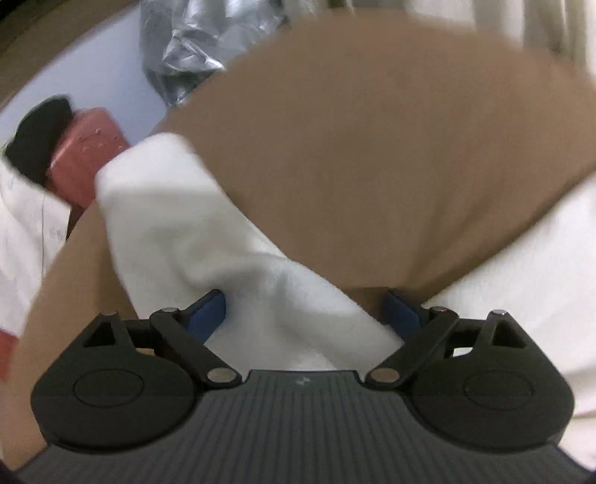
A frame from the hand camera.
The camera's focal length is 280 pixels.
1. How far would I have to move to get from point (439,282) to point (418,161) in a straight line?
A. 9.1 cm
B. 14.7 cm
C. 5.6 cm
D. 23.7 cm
A.
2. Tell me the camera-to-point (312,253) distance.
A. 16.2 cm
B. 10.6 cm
A.
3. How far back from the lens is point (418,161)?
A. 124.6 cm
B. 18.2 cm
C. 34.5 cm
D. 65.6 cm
B.
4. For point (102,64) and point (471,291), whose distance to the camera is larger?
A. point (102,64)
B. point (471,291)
A.
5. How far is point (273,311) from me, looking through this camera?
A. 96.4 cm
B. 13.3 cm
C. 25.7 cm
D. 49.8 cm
B.
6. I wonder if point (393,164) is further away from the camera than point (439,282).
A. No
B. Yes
B.
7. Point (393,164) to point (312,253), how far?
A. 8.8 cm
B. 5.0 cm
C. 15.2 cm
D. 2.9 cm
A.
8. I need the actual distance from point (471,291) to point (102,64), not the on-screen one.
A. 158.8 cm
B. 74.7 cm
B.
